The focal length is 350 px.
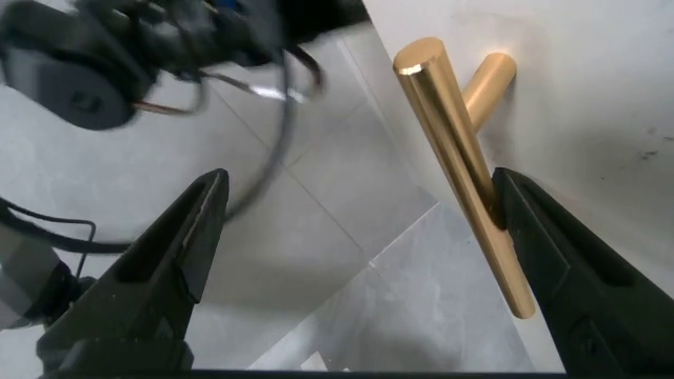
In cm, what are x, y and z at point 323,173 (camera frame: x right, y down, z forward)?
(-2.5, -3.3, 72.6)

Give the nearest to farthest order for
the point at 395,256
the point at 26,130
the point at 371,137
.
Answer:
the point at 26,130 < the point at 371,137 < the point at 395,256

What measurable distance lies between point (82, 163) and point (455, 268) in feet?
2.50

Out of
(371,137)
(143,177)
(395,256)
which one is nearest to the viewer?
(143,177)

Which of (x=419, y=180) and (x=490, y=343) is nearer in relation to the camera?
(x=490, y=343)

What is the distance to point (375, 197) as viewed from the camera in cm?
82.3

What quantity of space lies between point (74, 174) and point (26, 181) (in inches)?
2.36

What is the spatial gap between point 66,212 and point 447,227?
79.1 centimetres

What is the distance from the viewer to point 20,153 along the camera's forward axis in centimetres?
49.0

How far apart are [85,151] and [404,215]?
68.7cm

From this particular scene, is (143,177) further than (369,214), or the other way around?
(369,214)

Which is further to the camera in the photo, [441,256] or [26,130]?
[441,256]

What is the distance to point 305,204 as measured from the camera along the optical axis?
0.75 meters

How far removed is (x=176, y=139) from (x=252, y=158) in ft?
0.43

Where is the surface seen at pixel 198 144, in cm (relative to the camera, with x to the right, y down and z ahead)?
(-23.4, -7.6, 58.8)

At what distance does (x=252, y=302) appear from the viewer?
829 mm

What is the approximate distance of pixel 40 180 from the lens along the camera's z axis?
1.699 feet

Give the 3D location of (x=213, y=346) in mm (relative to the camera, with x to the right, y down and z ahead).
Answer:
(-304, 392, 850)

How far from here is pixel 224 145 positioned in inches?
23.92

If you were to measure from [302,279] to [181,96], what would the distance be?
1.701ft

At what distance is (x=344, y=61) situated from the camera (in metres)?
0.62

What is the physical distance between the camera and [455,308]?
0.76 meters

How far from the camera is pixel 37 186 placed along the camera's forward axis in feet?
1.71
